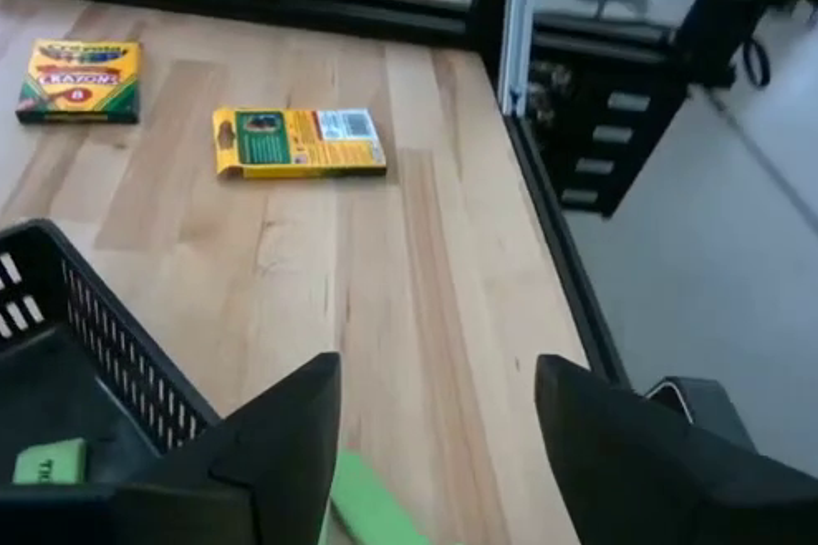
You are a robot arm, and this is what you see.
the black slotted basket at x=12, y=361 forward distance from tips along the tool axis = 11.4 cm.
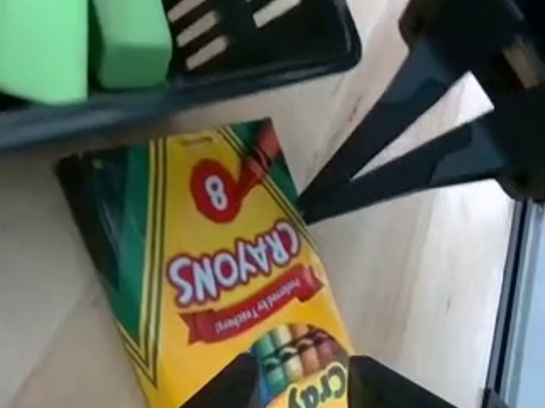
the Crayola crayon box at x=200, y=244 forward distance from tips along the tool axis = 4.2 cm.
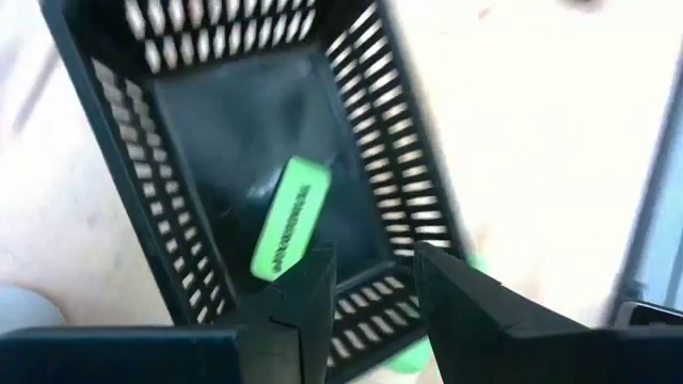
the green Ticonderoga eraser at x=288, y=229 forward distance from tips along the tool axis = 5.1 cm.
